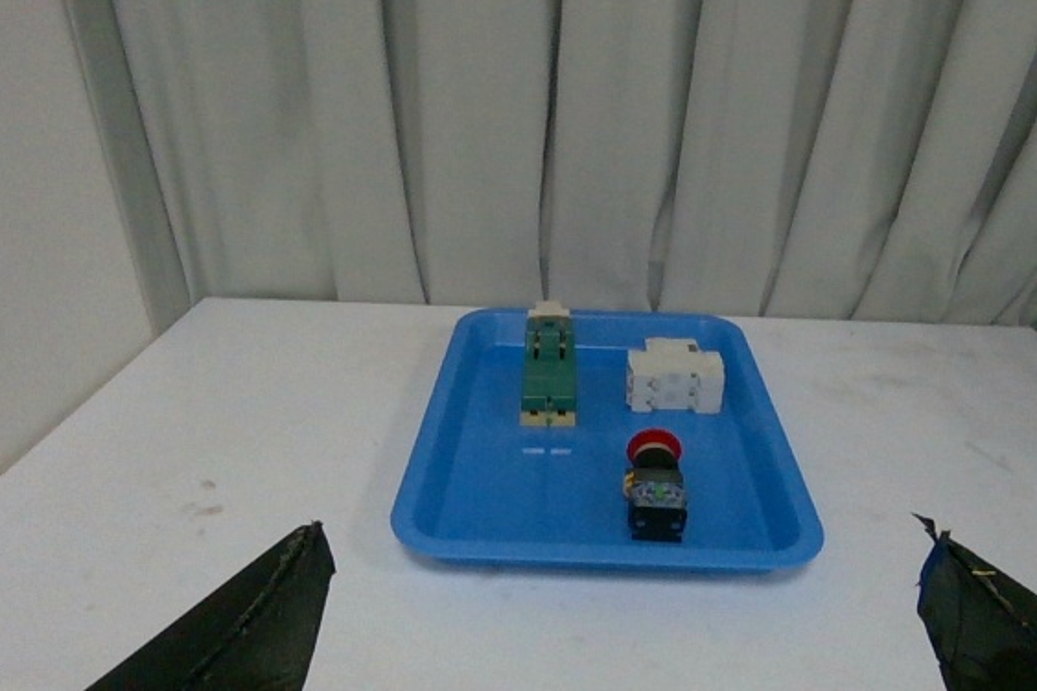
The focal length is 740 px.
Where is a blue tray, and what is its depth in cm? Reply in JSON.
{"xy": [496, 491], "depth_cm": 51.1}
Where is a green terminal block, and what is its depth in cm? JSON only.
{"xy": [547, 365], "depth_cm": 60.0}
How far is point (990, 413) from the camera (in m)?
0.609
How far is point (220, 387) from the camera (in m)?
0.627
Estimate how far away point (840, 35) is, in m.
0.594
